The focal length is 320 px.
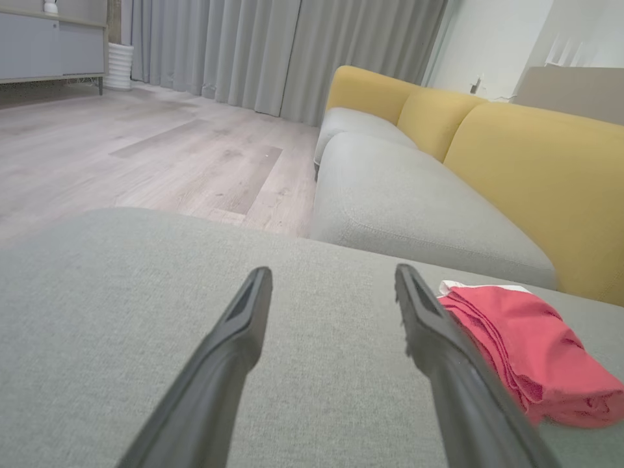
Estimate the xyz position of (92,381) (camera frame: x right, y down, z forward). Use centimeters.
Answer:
(-14.8, 10.0, 21.4)

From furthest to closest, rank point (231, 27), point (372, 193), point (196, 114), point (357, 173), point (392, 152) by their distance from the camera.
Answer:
point (231, 27)
point (196, 114)
point (392, 152)
point (357, 173)
point (372, 193)

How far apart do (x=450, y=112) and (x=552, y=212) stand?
3.310ft

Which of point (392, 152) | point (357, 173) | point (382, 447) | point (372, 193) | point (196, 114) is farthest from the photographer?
point (196, 114)

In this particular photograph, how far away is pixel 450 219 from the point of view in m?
0.739

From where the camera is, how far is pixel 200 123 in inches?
98.15

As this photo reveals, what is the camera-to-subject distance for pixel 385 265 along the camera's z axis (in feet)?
1.475

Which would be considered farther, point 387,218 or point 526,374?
point 387,218

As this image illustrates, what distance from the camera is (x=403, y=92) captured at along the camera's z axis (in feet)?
8.608

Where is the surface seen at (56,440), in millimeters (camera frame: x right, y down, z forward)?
(-148, 119, 179)

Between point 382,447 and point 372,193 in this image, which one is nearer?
point 382,447

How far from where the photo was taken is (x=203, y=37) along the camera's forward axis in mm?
3306

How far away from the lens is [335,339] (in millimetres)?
285

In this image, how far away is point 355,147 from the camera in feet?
4.067

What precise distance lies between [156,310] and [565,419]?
1.179ft

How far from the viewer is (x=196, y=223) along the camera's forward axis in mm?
453

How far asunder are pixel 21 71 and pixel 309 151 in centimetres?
176.2

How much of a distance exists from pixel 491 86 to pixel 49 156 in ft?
7.688

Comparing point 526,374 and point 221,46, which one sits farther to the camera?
point 221,46

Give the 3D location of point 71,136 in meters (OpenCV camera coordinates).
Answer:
(-1.196, -0.488, 1.640)

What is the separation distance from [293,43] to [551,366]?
369.7 centimetres

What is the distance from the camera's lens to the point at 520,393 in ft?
0.745
